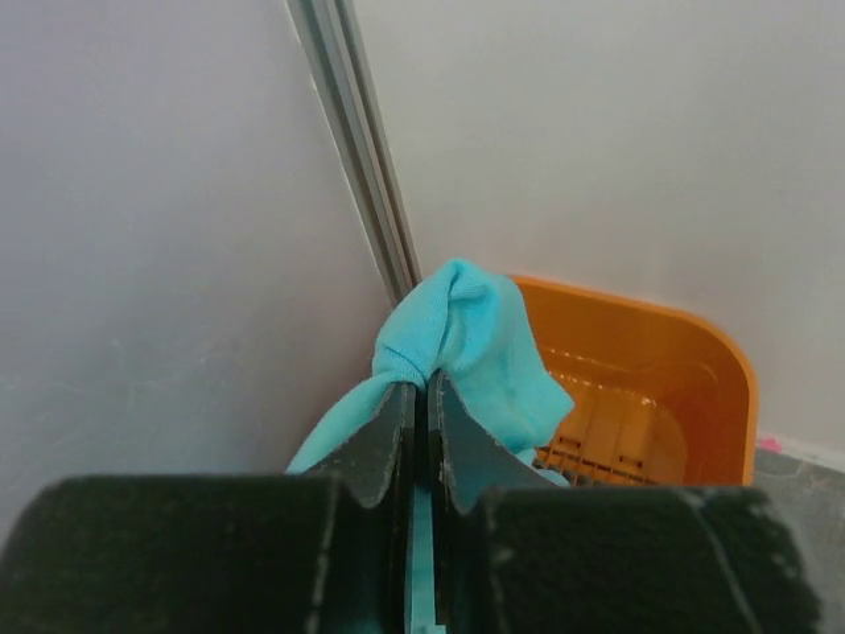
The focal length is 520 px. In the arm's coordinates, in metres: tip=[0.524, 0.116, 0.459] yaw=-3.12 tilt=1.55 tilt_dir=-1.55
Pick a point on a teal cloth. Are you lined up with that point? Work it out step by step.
Teal cloth: pixel (462, 324)
Spot straight below the gripper: (424, 384)
Error right in the picture ≈ 0.012 m
Error up in the picture ≈ 0.014 m
Picture right, in the arm's axes = (cos(yaw), sin(yaw)) = (cos(-3.12), sin(-3.12)) = (-1.000, -0.022)
Picture up, in the arm's axes = (-sin(yaw), cos(yaw)) = (0.022, -1.000)
Move = error right × picture right + error up × picture up = 0.012 × (-1.000, -0.022) + 0.014 × (0.022, -1.000) = (-0.012, -0.014) m
Goal = tip + move = (0.524, 0.116) + (-0.012, -0.014) = (0.512, 0.102) m
Length of the move = √((-0.012)² + (-0.014)²) = 0.018 m
Lined up (within 0.02 m)? 0.018 < 0.02, so yes
